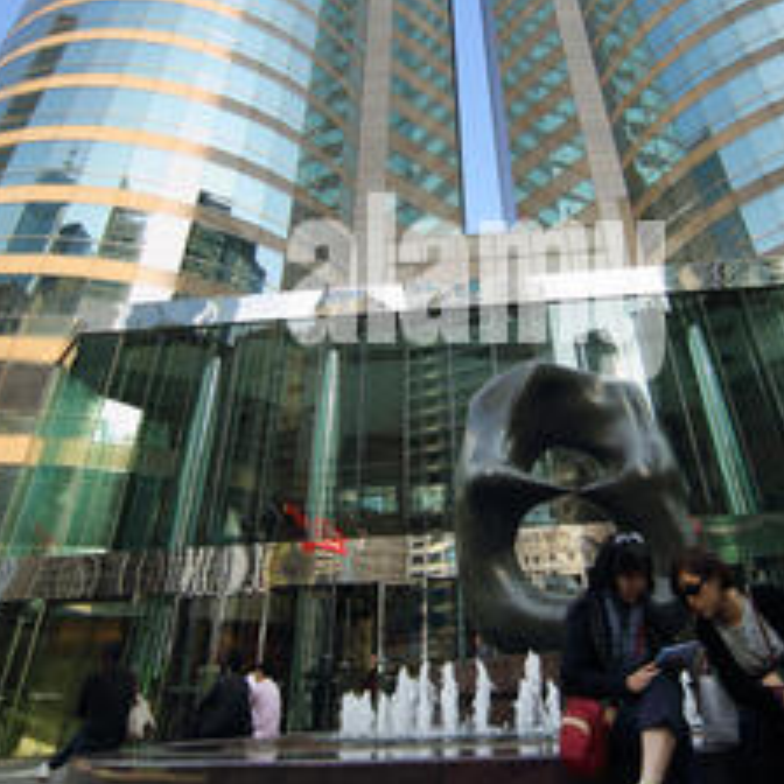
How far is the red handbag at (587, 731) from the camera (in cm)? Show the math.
Endpoints: (587, 698), (580, 775)
Real span ≈ 33.5 cm
Apparent span = sqrt((587 - 580)^2 + (775 - 698)^2) = 77 px
Focal length ≈ 680 px
Depth = focal length * real span / apparent span = 680 * 33.5 / 77 = 295.8 cm
